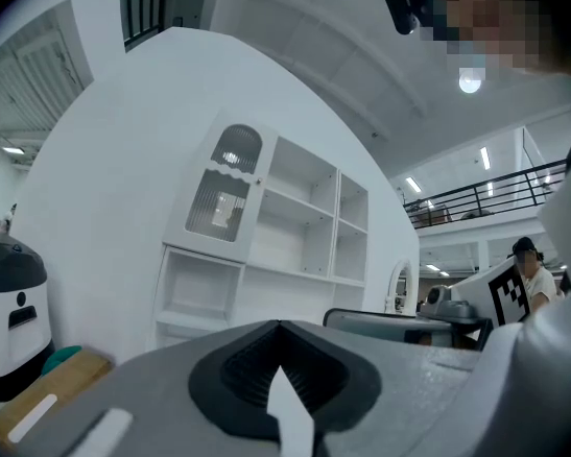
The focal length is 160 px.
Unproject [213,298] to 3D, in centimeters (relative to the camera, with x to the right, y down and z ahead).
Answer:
(-34.0, 33.2, 65.6)

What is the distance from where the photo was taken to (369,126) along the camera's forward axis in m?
4.108

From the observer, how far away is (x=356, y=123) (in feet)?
13.254

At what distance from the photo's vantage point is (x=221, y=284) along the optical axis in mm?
688

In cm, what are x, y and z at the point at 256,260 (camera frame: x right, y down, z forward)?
(-14.9, 16.2, 78.1)

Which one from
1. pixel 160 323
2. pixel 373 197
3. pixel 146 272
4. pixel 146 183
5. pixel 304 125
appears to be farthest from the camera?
pixel 373 197

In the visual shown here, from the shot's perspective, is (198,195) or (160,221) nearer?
(198,195)

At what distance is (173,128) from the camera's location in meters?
0.703

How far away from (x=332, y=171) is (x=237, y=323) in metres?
0.978

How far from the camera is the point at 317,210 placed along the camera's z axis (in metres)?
0.743

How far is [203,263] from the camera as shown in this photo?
0.667 meters

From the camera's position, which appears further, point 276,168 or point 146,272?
point 276,168

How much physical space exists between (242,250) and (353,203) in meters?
0.843

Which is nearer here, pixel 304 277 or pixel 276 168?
pixel 304 277

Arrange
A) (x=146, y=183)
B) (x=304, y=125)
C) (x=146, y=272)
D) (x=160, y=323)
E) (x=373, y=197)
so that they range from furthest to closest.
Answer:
1. (x=373, y=197)
2. (x=304, y=125)
3. (x=146, y=183)
4. (x=146, y=272)
5. (x=160, y=323)

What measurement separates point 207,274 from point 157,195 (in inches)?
18.02

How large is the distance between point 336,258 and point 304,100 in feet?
4.655

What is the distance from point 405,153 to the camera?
4.273m

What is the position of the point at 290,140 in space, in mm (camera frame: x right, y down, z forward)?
(29, -442, 741)

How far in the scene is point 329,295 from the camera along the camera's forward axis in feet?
3.158

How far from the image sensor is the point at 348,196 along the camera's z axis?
1.064 metres

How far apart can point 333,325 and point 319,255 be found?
2.252ft

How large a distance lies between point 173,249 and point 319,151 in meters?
1.184
